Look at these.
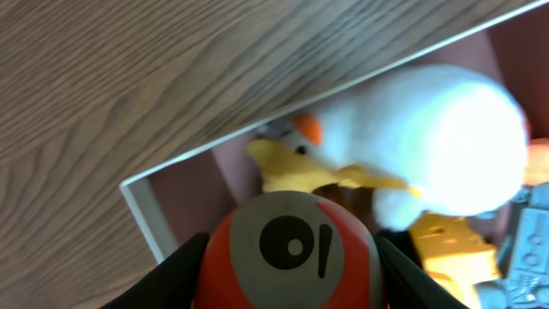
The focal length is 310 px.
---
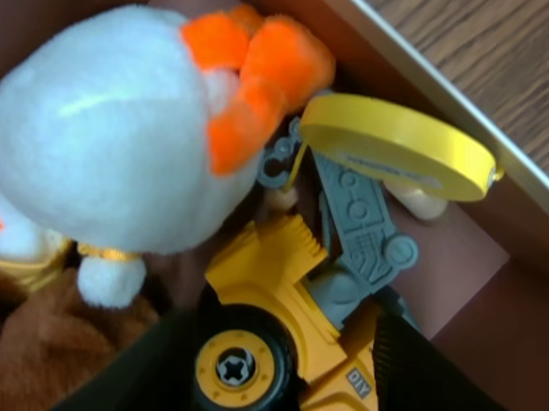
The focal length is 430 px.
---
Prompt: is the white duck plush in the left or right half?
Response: left

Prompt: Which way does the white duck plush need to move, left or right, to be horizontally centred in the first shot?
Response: left

